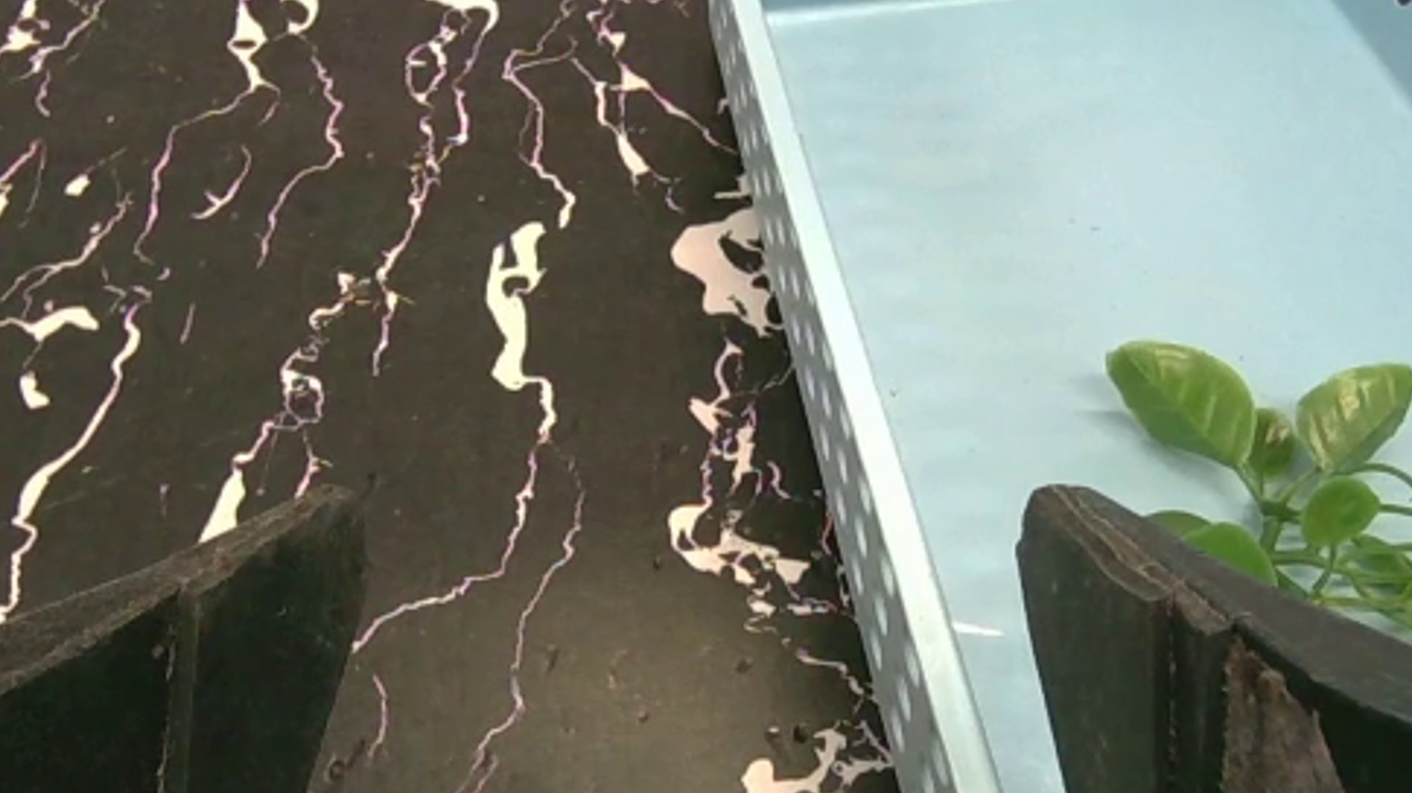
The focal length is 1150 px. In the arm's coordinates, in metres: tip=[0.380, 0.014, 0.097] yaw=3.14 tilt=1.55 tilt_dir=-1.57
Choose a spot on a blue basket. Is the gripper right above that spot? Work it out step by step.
Blue basket: at (1325, 106)
Where the gripper would land: (704, 745)
Gap right in the image ≈ 0.174 m
Gap up in the image ≈ 0.177 m
Image right, in the arm's axes = (cos(yaw), sin(yaw)) = (cos(3.14), sin(3.14)) = (-1.000, 0.002)
Image up, in the arm's axes = (-sin(yaw), cos(yaw)) = (-0.002, -1.000)
Move = gap right × image right + gap up × image up = 0.174 × (-1.000, 0.002) + 0.177 × (-0.002, -1.000) = (-0.174, -0.177) m
New position = tip + move = (0.380, 0.014) + (-0.174, -0.177) = (0.206, -0.163) m
Length of the move = √((-0.174)² + (-0.177)²) = 0.248 m
Lined up (within 0.02 m)? 0.248 ≥ 0.02, so no
